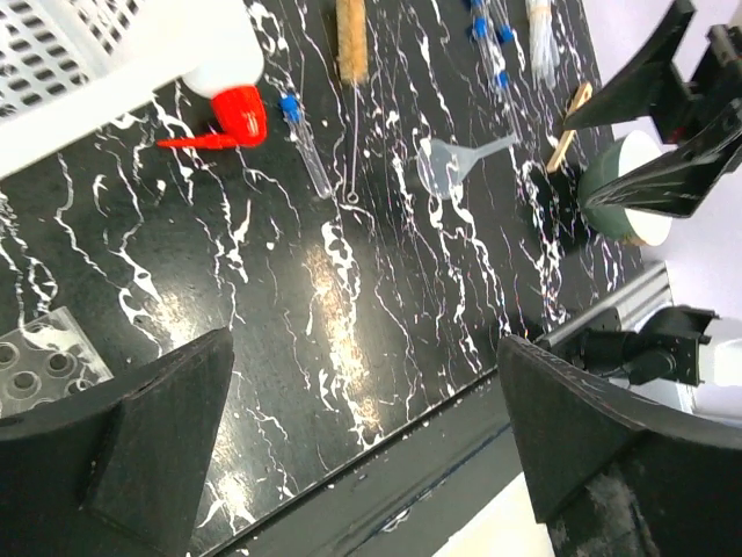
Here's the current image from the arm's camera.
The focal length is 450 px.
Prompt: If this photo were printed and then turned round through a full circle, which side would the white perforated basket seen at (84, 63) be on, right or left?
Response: left

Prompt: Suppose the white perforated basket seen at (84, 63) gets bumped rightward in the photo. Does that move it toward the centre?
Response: yes

